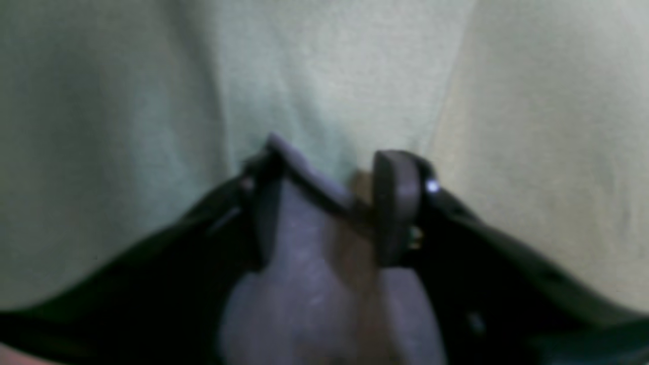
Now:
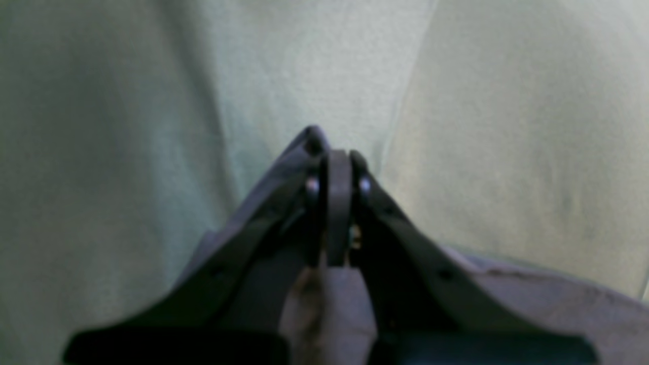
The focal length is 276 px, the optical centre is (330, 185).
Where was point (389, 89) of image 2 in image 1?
[430, 74]
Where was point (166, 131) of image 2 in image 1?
[153, 115]
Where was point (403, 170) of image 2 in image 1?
[444, 173]
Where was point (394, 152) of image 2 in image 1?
[434, 151]
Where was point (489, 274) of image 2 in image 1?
hidden
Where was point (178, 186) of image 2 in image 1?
[167, 184]
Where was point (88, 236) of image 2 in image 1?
[51, 245]
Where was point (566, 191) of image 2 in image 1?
[631, 205]
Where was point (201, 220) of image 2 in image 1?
hidden
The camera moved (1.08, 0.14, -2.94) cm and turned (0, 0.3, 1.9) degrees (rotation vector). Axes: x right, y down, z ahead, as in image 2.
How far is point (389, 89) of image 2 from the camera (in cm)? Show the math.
Same point in image 1: (430, 74)
Lens distortion: small
Without the rotation = (430, 74) rotated by (0, -0.3, -1.9) degrees = (425, 71)
Disparity in x = 425 − 389 = 36 px
Pixels from centre = 425 − 330 = 95 px
Depth = (focal length × move right − pixels from centre × move ahead) / disparity = (276 × 1.08 − 95 × (-2.94)) / 36 = (298.08 − (-279.3)) / 36 = 577.38 / 36 = 16.0 cm
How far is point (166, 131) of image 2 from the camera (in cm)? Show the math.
Same point in image 1: (153, 115)
Lens distortion: small
Without the rotation = (153, 115) rotated by (0, -0.3, -1.9) degrees = (149, 121)
Disparity in x = 149 − 166 = -17 px
Pixels from centre = 149 − 330 = -181 px
Depth = (focal length × move right − pixels from centre × move ahead) / disparity = (276 × 1.08 − (-181) × (-2.94)) / (-17) = (298.08 − 532.14) / (-17) = -234.06 / (-17) = 13.8 cm
